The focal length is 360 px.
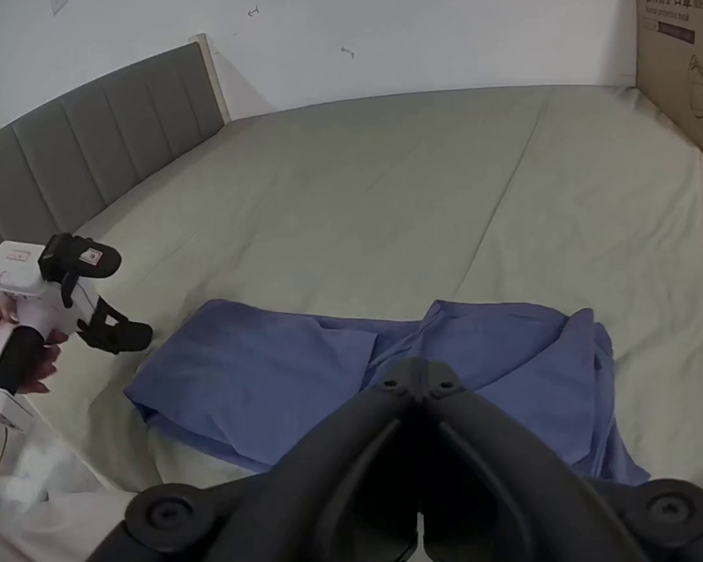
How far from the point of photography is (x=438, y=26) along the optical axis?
0.880 metres

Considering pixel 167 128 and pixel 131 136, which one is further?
pixel 167 128

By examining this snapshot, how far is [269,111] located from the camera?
1.298 metres

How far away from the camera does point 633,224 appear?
356 millimetres

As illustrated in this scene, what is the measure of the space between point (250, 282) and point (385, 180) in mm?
284

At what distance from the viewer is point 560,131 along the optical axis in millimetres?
598

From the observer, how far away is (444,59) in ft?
3.099

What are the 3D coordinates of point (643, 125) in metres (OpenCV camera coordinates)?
(0.612, -0.306, 0.540)

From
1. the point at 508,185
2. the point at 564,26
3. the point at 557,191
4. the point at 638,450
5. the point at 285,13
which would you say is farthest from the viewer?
the point at 285,13

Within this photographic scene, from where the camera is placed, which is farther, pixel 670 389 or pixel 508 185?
pixel 508 185

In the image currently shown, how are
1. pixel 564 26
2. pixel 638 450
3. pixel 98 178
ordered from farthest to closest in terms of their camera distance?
pixel 98 178 > pixel 564 26 > pixel 638 450

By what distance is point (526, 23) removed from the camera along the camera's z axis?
77.5 cm

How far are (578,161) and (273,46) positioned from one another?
1.113 m

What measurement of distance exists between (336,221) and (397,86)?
77.5 centimetres

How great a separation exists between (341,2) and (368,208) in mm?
856

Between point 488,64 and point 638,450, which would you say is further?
point 488,64

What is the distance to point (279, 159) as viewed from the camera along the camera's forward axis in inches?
32.20

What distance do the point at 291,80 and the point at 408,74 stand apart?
44.2 centimetres

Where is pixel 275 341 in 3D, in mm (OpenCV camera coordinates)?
(-77, 62, 366)

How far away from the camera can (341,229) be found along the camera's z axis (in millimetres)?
513

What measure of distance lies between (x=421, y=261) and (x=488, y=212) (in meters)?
0.130

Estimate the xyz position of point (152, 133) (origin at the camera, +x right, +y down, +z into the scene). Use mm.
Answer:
(-683, -448, 1042)

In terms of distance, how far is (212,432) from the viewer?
1.000 feet
